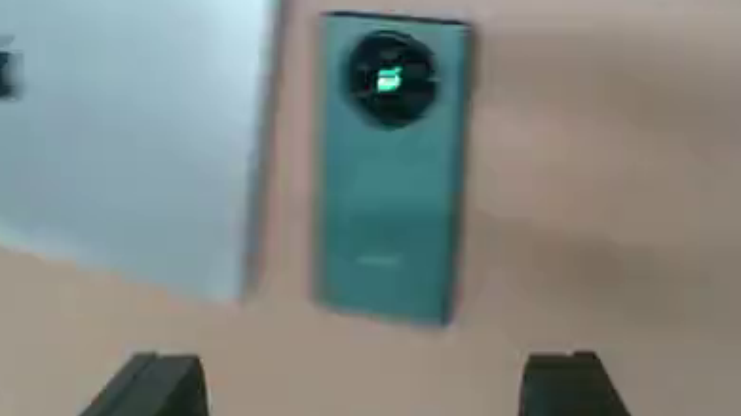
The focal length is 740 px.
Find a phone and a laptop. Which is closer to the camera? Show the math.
Phone: at (396, 73), depth ≈ 34.3 cm
Laptop: at (40, 37), depth ≈ 38.0 cm
Depths: 34.3 < 38.0
Closer to the camera: phone
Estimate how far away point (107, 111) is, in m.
0.38
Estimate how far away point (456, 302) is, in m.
0.38
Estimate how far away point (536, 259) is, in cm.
36.6
